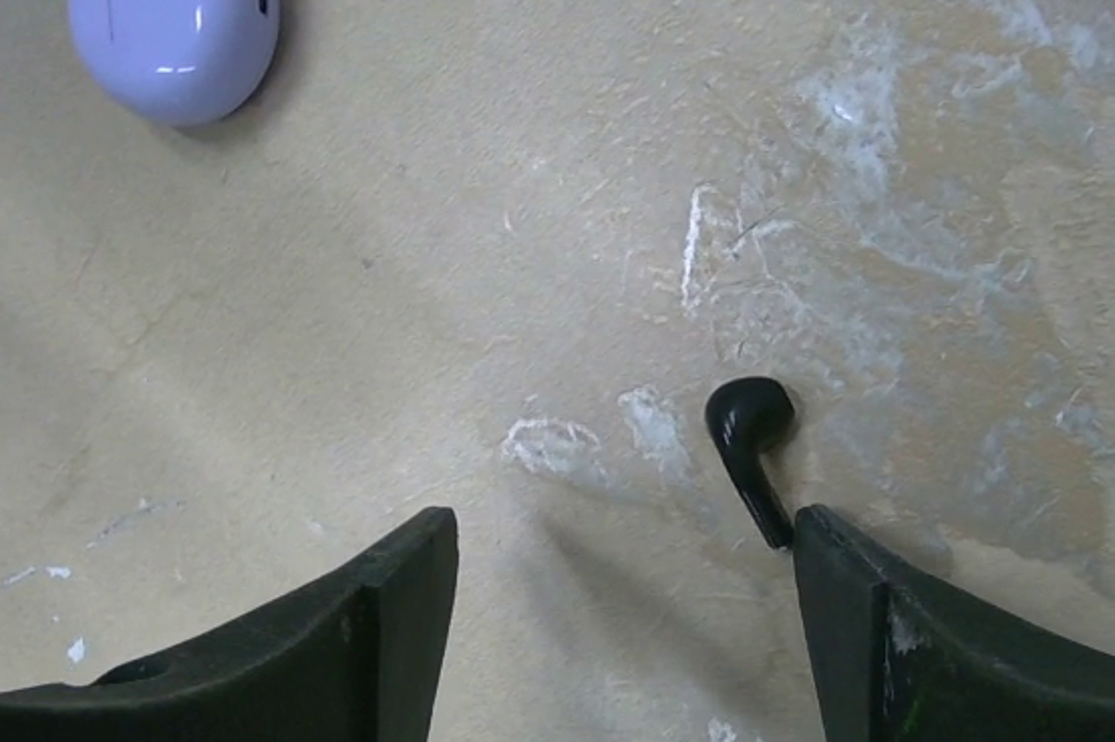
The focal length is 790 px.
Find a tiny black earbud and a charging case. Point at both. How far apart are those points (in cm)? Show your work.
Tiny black earbud: at (749, 415), depth ≈ 14.9 cm
Charging case: at (172, 23), depth ≈ 16.7 cm
Offset across the image ≈ 14.7 cm
Depth offset = 16.7 - 14.9 = 1.8 cm
Total distance = √(offset across the image² + depth offset²) = √(14.7² + 1.8²) = 14.8 cm
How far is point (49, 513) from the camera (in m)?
0.213
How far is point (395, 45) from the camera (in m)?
0.175
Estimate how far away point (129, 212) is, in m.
0.199
